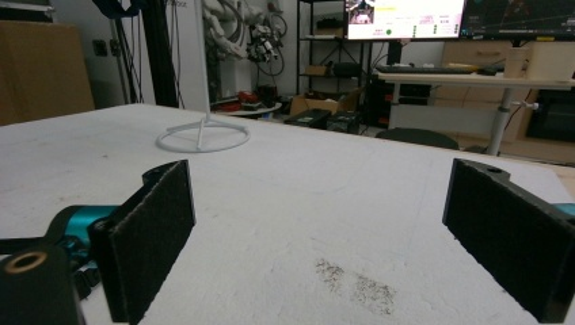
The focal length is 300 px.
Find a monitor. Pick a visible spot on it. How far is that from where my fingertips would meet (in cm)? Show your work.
Where the fingertips would meet: pixel (310, 179), depth ~ 11.2 cm
Monitor: pixel (381, 19), depth ~ 159.5 cm
Ahead = object depth - fingertip depth = 159.5 - 11.2 = 148.3 cm
Right of the fingertips ~ 50.4 cm
Down from the fingertips ~ -78.1 cm
Distance = sqrt(ahead**2 + right**2 + down**2) = sqrt(148.3**2 + 50.4**2 + (-78.1)**2) = 175.0 cm
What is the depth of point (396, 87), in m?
1.733
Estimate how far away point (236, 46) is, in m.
2.876
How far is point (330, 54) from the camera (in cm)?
331.3
